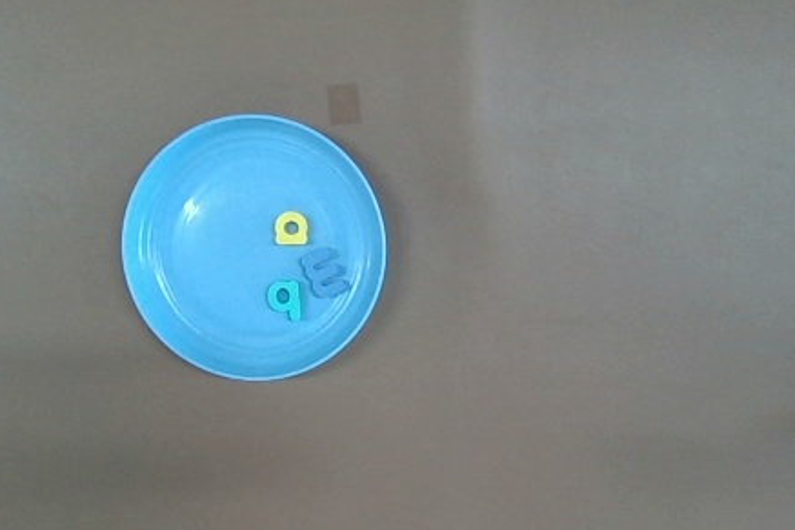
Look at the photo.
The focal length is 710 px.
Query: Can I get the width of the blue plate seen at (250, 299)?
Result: Approx. 7.7 inches
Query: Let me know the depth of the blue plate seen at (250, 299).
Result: Approx. 21.7 inches
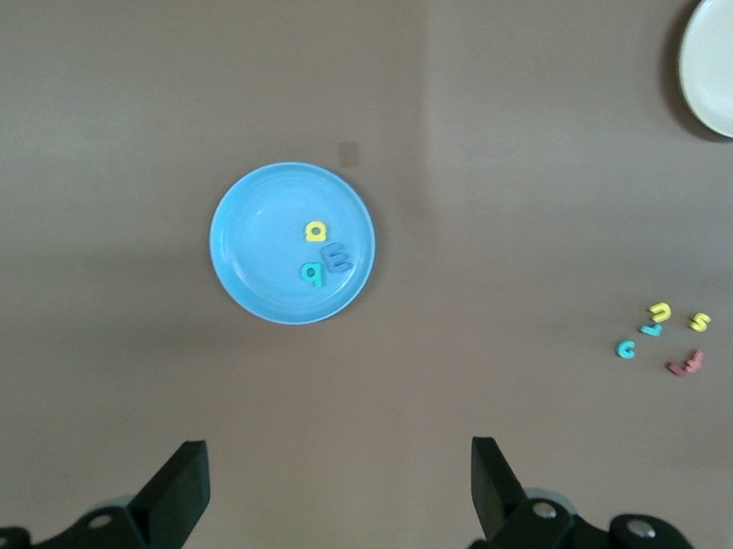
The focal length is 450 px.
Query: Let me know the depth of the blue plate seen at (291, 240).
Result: Approx. 21.8 inches
